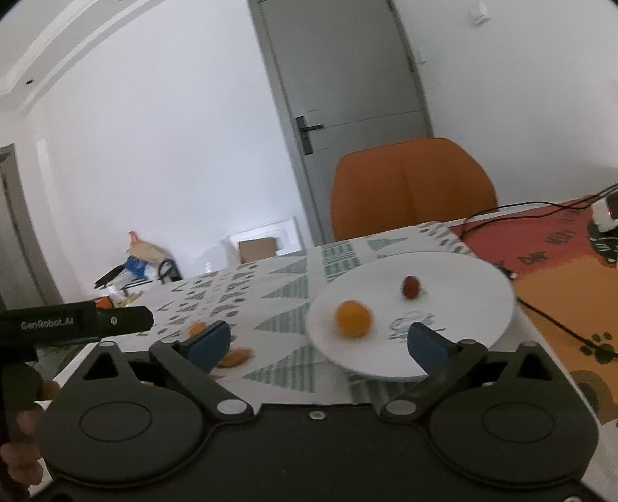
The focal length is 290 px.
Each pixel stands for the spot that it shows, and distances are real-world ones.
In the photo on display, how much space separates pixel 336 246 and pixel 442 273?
259mm

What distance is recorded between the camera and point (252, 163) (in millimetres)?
1670

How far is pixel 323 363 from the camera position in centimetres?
26.6

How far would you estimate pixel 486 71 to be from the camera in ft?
2.60

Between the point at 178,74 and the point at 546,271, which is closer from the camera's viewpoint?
the point at 546,271

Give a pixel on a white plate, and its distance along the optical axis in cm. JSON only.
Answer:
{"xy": [475, 286], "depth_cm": 27.4}

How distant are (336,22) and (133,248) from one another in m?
2.02

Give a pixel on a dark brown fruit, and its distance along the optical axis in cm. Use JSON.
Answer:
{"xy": [410, 287], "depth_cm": 31.3}

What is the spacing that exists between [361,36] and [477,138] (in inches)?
37.66

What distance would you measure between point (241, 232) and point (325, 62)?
119.2cm

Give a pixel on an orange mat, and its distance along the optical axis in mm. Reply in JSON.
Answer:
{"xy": [560, 294], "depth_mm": 243}

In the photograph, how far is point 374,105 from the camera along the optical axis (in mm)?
1526

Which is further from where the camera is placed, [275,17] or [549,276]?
[275,17]

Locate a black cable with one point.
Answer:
(557,324)

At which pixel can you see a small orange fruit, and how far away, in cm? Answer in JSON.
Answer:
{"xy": [352, 319], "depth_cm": 26.1}

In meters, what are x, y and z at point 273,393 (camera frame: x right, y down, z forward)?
(-0.041, 0.127, 0.240)

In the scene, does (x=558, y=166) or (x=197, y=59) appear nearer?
(x=558, y=166)

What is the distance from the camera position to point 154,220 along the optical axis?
1.80m

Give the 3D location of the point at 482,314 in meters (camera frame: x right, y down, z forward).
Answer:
(0.154, 0.056, 0.235)

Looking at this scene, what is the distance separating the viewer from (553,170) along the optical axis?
0.64 meters

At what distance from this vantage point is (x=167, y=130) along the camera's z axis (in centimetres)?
158.4

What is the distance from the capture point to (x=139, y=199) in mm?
1745
